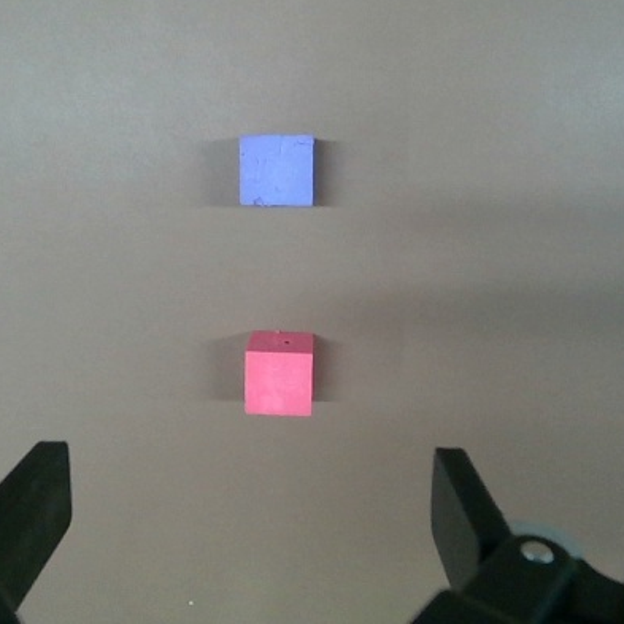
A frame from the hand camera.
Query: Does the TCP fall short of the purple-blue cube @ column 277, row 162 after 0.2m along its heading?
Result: yes
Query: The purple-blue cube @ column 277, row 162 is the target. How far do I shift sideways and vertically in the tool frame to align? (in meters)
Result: left: 0.002m; up: 0.104m
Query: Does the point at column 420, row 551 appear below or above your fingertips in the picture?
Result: below
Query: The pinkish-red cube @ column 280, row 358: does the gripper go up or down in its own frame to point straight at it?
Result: down
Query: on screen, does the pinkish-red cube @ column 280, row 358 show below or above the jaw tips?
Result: above
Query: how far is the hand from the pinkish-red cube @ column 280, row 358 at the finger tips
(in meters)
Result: 0.381m
